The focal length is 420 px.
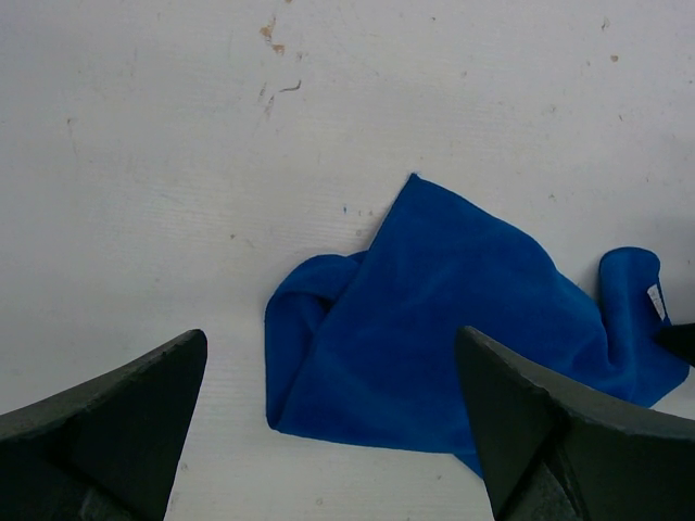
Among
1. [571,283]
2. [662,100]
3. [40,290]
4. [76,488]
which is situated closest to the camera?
[76,488]

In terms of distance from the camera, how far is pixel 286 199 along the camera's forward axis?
0.286 m

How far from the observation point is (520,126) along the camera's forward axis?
316mm

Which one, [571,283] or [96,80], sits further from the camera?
[571,283]

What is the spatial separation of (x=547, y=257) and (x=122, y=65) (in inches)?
12.59

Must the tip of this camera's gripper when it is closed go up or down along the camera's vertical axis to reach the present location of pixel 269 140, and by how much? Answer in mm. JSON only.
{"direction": "up", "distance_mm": 108}

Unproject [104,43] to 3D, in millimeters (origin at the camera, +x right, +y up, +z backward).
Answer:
(-161, 142, -269)

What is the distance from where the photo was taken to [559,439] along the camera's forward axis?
7.7 centimetres

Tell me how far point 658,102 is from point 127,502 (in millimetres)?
423

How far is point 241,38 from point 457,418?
292 mm

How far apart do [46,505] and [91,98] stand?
0.273 m

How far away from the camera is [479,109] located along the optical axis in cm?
31.0

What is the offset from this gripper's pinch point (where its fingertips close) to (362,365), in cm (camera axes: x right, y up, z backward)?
(1.3, -4.1, -12.6)

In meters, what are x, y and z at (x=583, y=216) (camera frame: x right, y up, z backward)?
(0.176, 0.037, -0.323)

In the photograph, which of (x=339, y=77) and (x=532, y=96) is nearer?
(x=339, y=77)

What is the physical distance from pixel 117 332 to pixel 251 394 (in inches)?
3.69

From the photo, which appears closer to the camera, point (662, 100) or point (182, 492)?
point (182, 492)

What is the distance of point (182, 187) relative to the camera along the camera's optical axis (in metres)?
0.275

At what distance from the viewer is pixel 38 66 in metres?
0.263

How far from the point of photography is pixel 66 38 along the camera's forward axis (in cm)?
26.6

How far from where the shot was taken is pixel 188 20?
278mm

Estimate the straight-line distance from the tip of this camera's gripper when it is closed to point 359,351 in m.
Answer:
0.130

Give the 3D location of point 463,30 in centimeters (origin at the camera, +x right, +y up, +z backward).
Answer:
(8.0, 17.2, -30.9)

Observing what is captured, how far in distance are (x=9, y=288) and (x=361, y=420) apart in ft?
0.774

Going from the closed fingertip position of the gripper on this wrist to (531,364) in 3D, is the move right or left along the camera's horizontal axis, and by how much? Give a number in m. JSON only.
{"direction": "right", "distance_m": 0.053}

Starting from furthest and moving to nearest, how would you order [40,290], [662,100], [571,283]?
[662,100], [571,283], [40,290]

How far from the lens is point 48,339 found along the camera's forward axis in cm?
26.0
